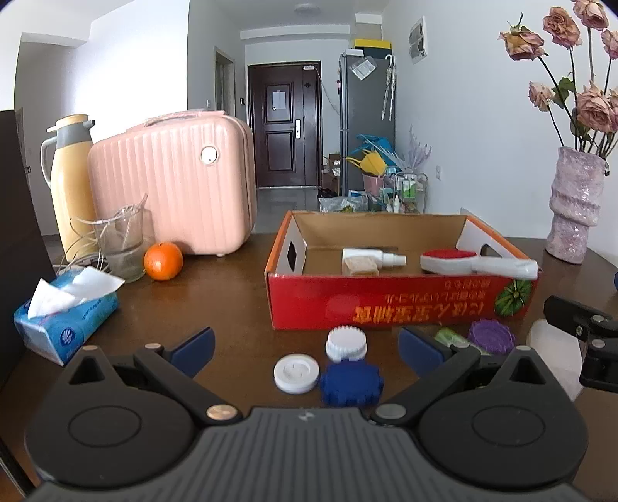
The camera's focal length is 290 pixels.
Not the pixel distance, the real one: how far is the yellow thermos at <71, 181> from the tissue pack at <63, 316>? (Unit: inches)
About 13.5 in apart.
Roughly how much farther back than the red cardboard box at <386, 301> is the white spray bottle at <372, 256>? (Unit: inches)
Around 5.2 in, I think.
Which is the far one, the blue gear at <351, 384> or the white ridged cap at <347, 343>?
The white ridged cap, it's more distant.
